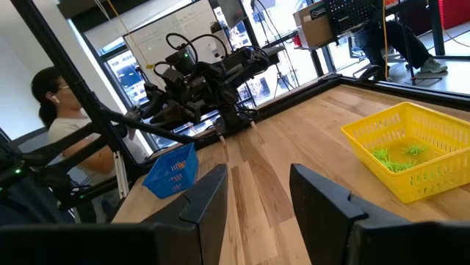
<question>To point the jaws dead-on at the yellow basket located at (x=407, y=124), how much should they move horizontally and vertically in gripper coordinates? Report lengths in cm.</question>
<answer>right 25.3 centimetres, down 6.4 centimetres</answer>
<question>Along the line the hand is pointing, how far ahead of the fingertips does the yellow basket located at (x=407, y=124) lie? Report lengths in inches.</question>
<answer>about 10.2 inches</answer>
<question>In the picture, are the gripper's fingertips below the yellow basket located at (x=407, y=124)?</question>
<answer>yes</answer>
